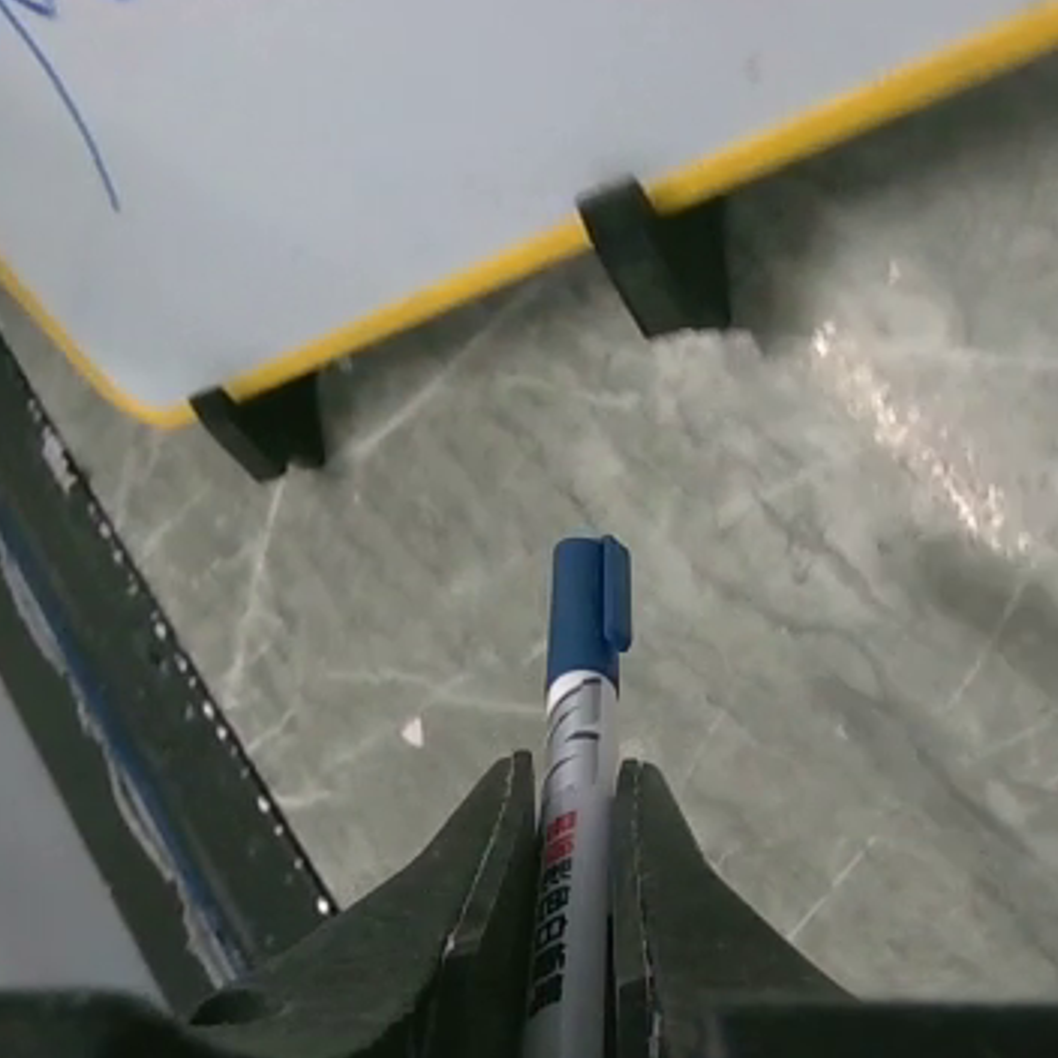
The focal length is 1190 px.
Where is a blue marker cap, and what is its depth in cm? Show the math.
Pixel: (590, 635)
Edges: (551, 611), (629, 611)
Size in the image = 629 - 551 = 78 px
Real size ~ 1.2 cm
Distance from the camera = focal length * real size / size in the image = 1190 * 1.2 / 78 = 18.3 cm
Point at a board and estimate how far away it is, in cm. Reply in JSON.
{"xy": [229, 154], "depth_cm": 26.5}
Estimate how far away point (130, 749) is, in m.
0.44
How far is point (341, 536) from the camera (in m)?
0.34
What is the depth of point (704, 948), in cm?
9.0
